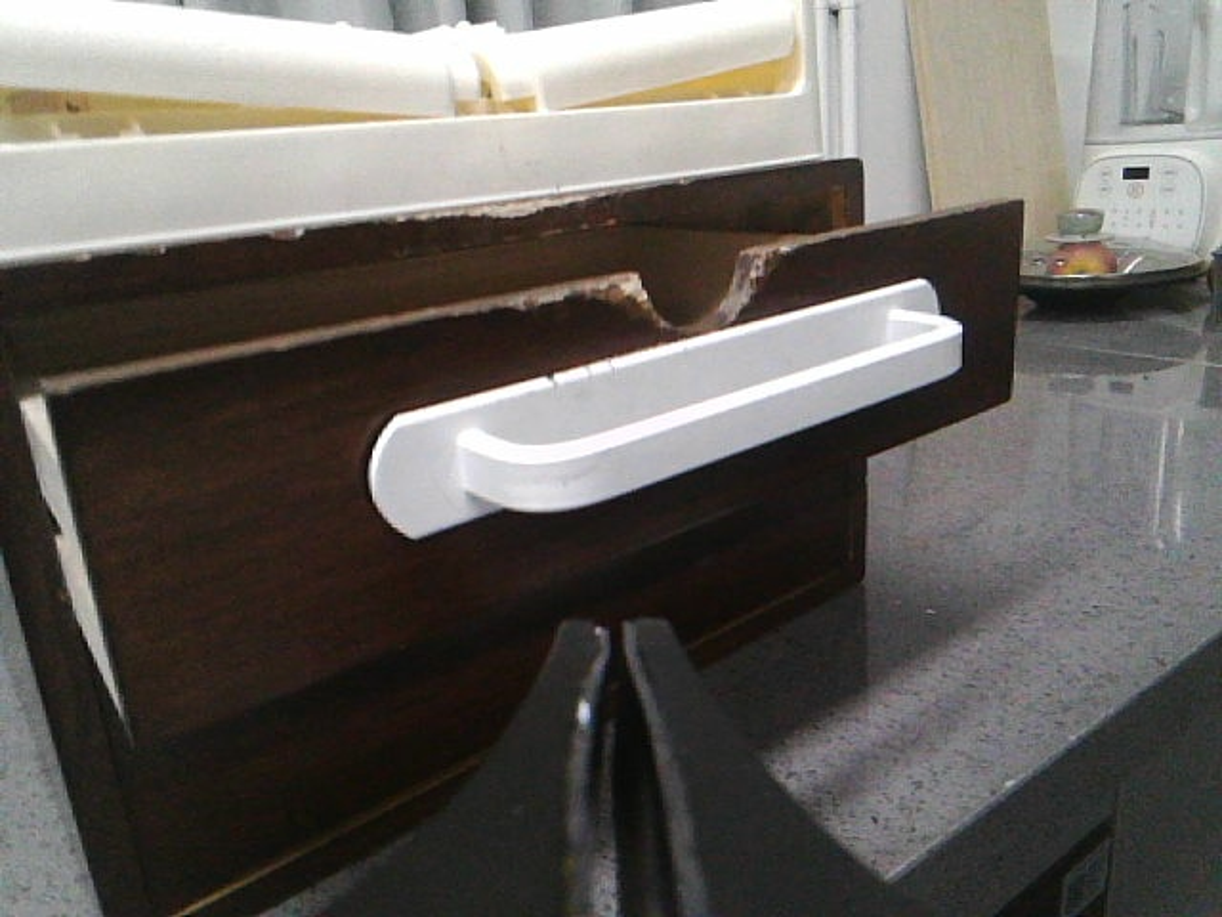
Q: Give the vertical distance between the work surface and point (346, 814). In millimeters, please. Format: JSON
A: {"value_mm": 17}
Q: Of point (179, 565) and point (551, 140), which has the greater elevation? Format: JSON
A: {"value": "point (551, 140)"}
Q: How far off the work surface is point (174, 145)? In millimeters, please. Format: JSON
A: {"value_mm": 231}
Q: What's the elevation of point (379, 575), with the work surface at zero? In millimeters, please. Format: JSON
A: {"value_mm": 130}
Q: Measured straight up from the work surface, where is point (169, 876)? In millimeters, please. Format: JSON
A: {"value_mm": 25}
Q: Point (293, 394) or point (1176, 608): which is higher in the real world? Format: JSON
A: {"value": "point (293, 394)"}
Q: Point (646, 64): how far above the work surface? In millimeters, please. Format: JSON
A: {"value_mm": 250}
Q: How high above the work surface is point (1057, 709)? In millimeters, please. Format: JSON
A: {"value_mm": 0}
